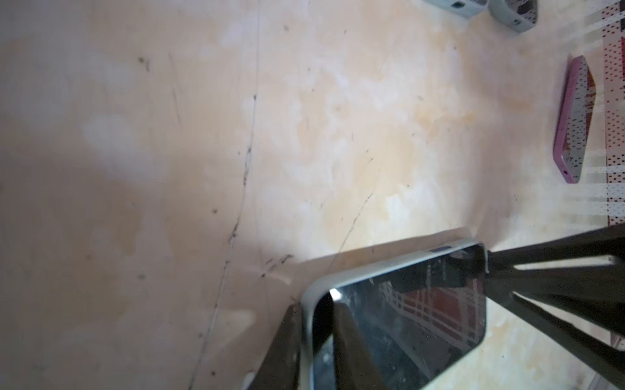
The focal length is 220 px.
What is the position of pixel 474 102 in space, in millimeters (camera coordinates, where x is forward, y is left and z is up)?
(174, -124, 67)

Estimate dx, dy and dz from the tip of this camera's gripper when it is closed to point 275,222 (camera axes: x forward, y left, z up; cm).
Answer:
(0.2, 1.8, 3.9)

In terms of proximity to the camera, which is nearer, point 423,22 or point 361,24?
point 361,24

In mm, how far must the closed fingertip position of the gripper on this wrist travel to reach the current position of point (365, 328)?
26

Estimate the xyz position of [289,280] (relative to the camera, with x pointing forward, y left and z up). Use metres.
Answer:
(0.099, 0.013, -0.037)

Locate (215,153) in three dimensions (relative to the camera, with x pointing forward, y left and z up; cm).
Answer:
(8.5, 3.9, 1.4)

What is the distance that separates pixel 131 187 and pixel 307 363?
90mm

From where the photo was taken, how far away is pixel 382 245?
0.126 metres

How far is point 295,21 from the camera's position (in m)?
0.101

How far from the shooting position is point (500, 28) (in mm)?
196

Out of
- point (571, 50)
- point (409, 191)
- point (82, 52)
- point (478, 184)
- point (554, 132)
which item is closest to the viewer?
point (82, 52)

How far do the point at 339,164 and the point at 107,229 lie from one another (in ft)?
0.302

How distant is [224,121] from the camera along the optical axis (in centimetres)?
8.6

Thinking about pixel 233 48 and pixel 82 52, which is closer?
pixel 82 52

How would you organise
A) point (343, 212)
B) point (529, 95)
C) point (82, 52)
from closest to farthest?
point (82, 52)
point (343, 212)
point (529, 95)

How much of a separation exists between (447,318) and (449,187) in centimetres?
8.1

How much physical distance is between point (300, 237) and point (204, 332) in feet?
0.162

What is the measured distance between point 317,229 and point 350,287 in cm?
2.8

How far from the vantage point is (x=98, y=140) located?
0.069 metres

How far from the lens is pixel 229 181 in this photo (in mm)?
87

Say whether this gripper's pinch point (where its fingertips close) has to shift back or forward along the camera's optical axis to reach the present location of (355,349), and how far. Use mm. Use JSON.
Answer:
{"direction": "back", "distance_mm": 26}

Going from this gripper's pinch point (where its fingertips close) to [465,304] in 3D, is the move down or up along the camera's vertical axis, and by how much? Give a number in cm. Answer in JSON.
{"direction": "down", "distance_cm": 2.0}

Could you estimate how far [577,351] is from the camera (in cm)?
12.0

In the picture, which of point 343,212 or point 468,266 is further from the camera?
point 468,266

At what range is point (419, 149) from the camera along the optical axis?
0.465ft

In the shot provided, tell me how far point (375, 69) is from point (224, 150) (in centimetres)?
9.3

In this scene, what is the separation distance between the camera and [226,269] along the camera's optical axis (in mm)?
86
